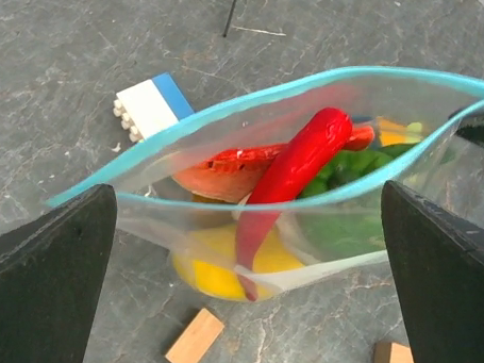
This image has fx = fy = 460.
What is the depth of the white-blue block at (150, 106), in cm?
45.3
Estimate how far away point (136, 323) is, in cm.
39.6
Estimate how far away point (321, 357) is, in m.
0.428
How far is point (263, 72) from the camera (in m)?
0.545
